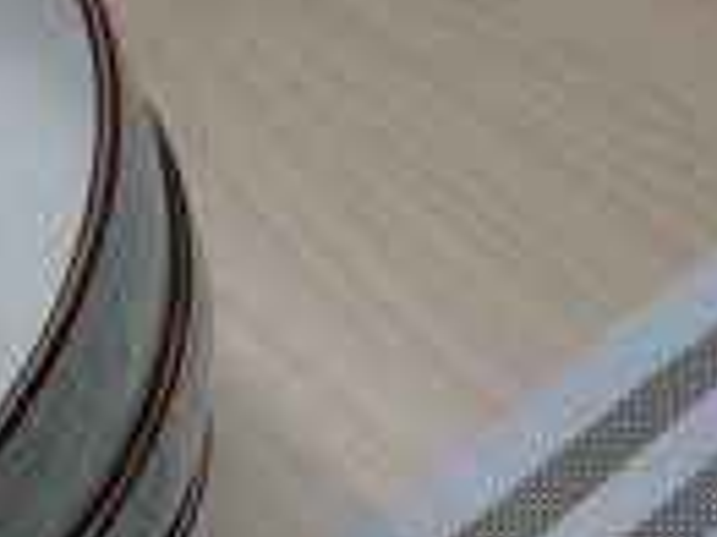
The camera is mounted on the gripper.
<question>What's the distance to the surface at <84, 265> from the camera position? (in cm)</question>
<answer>Approximately 11.6 centimeters.</answer>
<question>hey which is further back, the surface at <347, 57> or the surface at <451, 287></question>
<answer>The surface at <347, 57>.</answer>
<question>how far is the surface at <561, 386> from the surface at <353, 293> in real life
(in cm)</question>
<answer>Approximately 5.3 centimeters.</answer>
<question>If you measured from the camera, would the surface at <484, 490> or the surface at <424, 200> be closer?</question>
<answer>The surface at <484, 490>.</answer>
